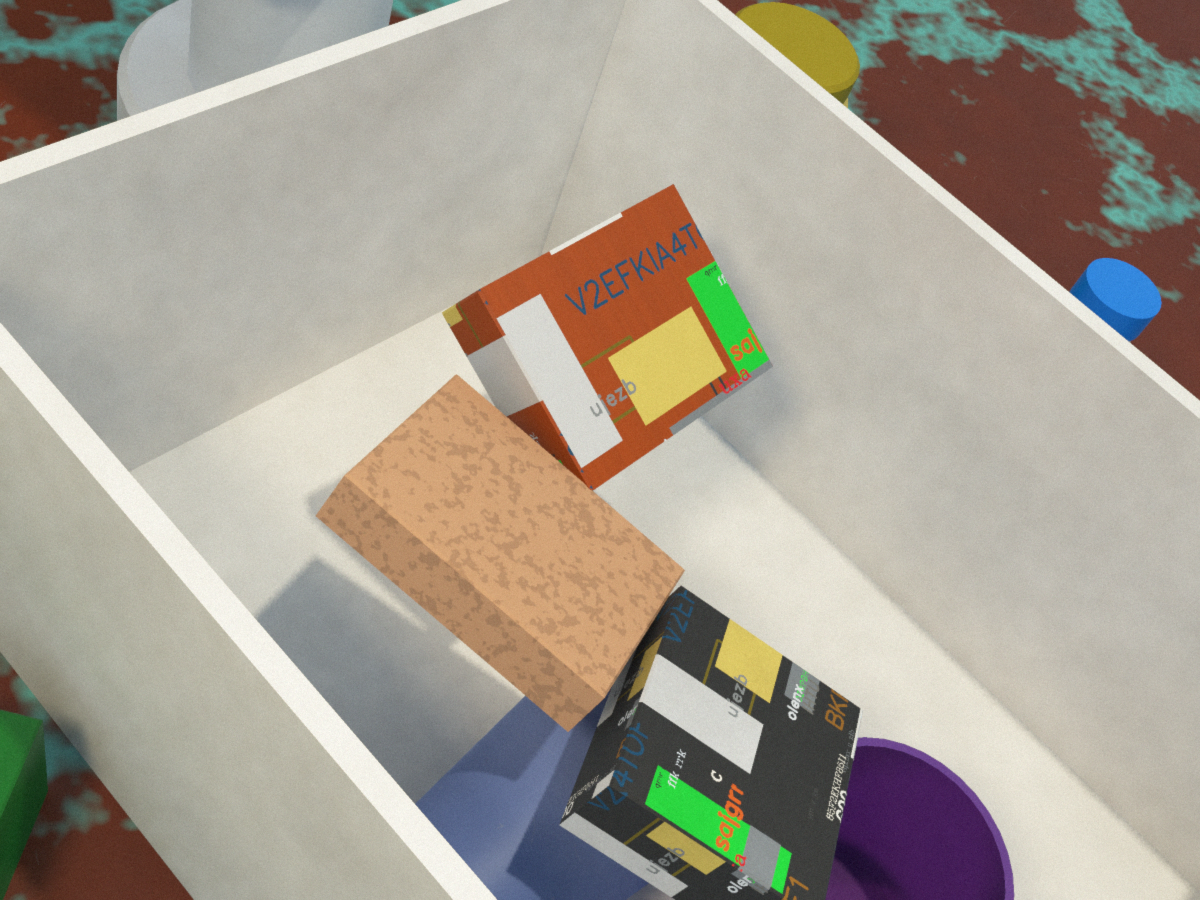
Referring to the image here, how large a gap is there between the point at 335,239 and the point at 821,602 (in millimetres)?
243

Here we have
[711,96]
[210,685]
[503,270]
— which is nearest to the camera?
[210,685]

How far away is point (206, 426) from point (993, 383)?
29.7cm

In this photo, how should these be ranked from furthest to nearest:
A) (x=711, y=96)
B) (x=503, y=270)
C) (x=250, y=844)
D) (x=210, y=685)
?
(x=503, y=270) → (x=711, y=96) → (x=250, y=844) → (x=210, y=685)

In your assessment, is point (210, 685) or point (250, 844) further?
point (250, 844)

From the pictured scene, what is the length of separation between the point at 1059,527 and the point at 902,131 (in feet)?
1.164

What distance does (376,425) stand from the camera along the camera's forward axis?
1.914ft

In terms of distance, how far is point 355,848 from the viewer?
0.331 metres

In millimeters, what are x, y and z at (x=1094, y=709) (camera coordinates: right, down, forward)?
(190, 100, 551)

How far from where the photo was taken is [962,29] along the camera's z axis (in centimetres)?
89.2

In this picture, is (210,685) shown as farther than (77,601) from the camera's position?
No

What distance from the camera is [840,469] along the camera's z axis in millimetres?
589

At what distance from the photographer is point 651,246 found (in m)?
0.474

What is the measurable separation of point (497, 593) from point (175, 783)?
110 mm

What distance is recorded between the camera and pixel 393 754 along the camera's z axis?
50.0 centimetres

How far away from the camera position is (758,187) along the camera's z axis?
550mm

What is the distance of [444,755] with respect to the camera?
505mm

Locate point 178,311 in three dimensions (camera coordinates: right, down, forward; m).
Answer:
(-0.144, -0.047, 0.489)

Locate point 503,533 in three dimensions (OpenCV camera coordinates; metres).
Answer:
(-0.028, 0.024, 0.410)

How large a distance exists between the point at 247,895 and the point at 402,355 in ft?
0.855

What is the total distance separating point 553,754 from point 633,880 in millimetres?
47

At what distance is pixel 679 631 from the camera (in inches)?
16.40

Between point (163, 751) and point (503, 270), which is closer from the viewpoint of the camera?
point (163, 751)
